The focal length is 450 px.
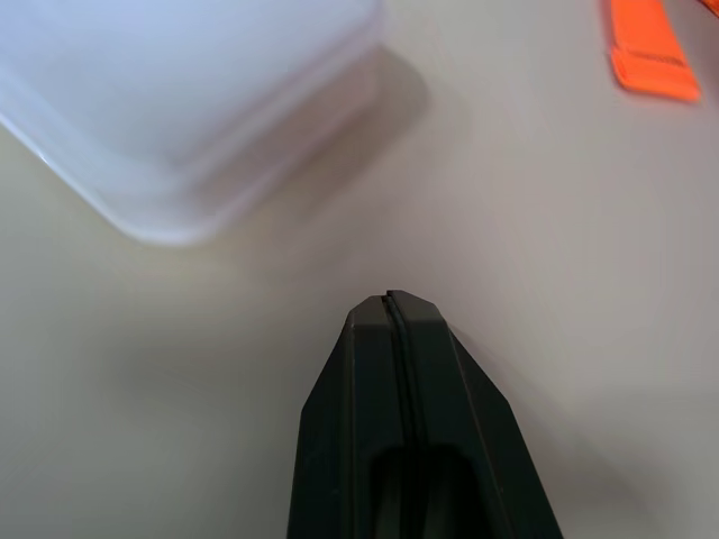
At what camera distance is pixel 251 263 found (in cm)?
10.2

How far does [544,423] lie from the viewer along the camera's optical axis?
93 millimetres

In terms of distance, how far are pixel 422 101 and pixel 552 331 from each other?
0.245 ft

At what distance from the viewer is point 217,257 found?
102 mm

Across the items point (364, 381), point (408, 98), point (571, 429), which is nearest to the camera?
point (364, 381)

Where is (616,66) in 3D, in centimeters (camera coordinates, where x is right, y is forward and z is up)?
(9.1, 15.1, 7.0)

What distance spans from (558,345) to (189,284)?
3.33 inches

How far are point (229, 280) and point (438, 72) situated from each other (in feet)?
0.301

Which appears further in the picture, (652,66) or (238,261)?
(652,66)

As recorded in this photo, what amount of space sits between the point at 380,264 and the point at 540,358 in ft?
0.138

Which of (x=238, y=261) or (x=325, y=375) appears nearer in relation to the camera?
(x=325, y=375)

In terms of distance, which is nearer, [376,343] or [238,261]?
[376,343]

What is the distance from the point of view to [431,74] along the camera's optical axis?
0.136m

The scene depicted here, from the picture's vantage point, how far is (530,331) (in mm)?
102

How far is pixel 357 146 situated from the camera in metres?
0.120

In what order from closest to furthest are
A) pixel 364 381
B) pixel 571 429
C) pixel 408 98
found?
pixel 364 381, pixel 571 429, pixel 408 98

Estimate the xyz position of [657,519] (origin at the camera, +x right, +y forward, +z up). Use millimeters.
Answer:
(60, 86, -49)

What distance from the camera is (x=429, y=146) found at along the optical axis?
124mm

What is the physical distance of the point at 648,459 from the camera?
91 mm

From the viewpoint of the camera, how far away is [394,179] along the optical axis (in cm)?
11.8

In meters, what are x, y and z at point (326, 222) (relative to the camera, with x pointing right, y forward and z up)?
(-0.007, 0.110, 0.011)

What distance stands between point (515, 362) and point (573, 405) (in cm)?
1.5

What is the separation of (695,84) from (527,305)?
4.39 inches
